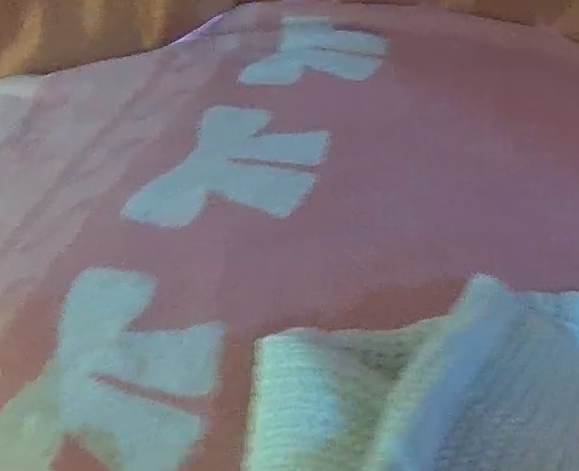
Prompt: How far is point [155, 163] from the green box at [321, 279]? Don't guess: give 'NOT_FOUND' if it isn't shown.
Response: NOT_FOUND

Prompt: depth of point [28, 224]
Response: 27.5 cm.

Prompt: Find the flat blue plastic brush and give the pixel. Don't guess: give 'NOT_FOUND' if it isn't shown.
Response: NOT_FOUND

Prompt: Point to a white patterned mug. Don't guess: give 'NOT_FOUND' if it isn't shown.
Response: NOT_FOUND

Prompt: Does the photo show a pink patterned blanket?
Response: Yes.

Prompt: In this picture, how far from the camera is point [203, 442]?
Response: 18.8 cm.

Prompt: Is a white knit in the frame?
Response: Yes.

